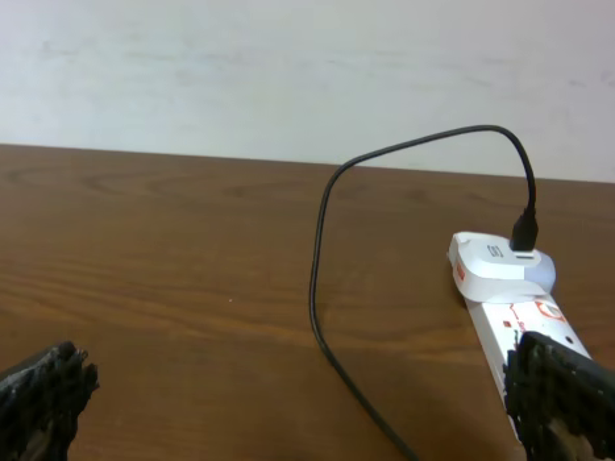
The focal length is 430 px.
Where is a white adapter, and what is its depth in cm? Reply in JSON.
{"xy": [505, 278], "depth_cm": 32.6}
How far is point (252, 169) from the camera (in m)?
0.601
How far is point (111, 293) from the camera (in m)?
0.376
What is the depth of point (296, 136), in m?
0.599
